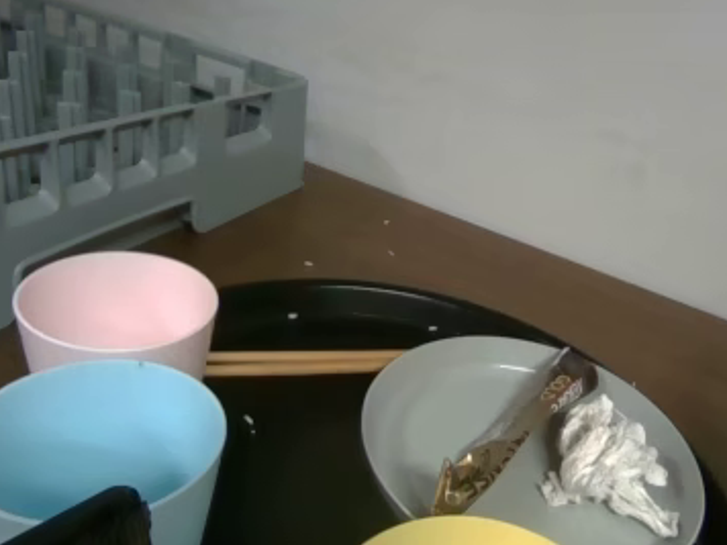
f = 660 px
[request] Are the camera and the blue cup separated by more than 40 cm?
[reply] no
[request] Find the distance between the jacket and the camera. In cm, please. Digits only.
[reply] not in view
